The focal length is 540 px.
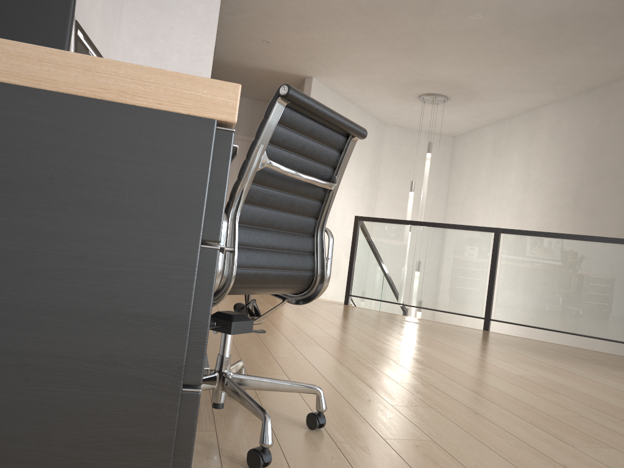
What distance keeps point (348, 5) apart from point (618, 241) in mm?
3108

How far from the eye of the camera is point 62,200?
1.74 feet

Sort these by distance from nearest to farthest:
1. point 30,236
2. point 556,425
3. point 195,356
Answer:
point 30,236, point 195,356, point 556,425

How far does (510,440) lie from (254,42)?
16.3ft

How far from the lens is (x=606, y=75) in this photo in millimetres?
5514

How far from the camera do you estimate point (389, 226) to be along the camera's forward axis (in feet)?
19.2

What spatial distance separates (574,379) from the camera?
10.6 ft

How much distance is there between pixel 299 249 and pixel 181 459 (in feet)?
3.83

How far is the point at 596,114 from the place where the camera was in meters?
5.83

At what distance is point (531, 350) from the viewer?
4.23m

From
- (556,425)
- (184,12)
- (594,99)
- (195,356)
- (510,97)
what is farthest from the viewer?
(510,97)

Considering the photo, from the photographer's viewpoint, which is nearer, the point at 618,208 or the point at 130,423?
the point at 130,423

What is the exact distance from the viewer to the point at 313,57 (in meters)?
6.05

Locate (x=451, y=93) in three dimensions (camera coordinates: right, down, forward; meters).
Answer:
(1.74, -1.74, 6.71)

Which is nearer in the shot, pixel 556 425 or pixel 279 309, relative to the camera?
pixel 556 425

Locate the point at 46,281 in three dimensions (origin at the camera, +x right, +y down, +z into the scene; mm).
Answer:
(-260, 46, 528)

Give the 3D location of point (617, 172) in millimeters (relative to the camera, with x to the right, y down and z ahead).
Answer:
(3075, -622, 5437)

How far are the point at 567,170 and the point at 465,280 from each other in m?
1.98

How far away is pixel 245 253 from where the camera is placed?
148 cm

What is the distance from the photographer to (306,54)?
5980 millimetres

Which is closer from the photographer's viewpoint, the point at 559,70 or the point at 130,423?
the point at 130,423

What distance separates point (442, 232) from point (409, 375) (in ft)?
9.79

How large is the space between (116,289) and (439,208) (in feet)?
28.4
